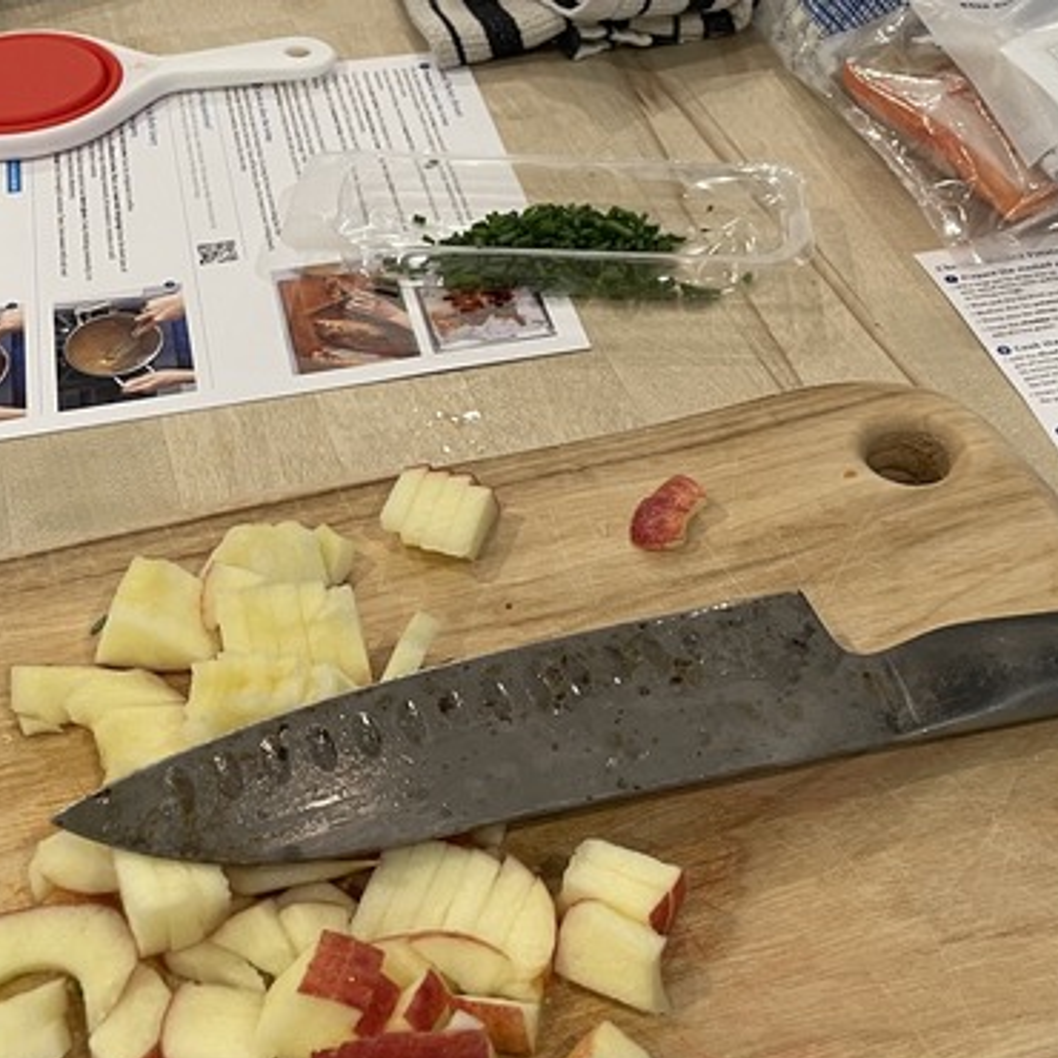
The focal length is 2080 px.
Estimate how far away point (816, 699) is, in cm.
49.0
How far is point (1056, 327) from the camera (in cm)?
66.6
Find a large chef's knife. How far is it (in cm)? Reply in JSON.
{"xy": [687, 716], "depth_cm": 48.1}
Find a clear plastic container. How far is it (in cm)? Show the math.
Position in the image: (484, 187)
Opposite edges: (284, 210), (804, 233)
Size in pixels = sqrt((804 - 284)^2 + (233 - 210)^2) = 521 px
True size ≈ 17.1 cm
Distance from the camera = focal length * true size / size in pixels = 2080 * 17.1 / 521 = 68.3 cm
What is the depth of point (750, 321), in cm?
65.7
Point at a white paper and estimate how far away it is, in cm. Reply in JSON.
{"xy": [64, 264], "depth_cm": 65.2}
